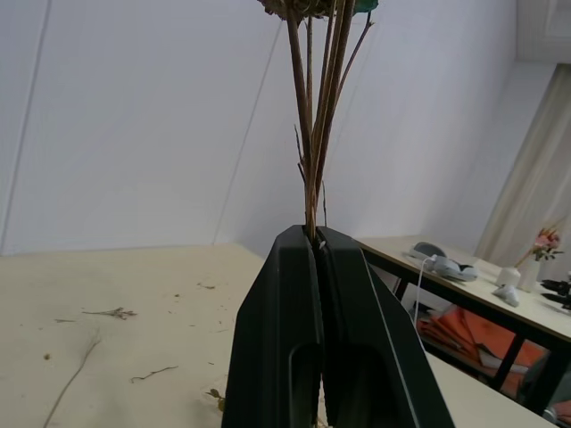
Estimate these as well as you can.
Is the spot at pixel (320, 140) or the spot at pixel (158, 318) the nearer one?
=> The spot at pixel (320, 140).
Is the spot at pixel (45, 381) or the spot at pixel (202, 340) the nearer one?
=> The spot at pixel (45, 381).
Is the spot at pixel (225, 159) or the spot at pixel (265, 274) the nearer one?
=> The spot at pixel (265, 274).
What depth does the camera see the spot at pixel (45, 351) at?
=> 32.7 centimeters.
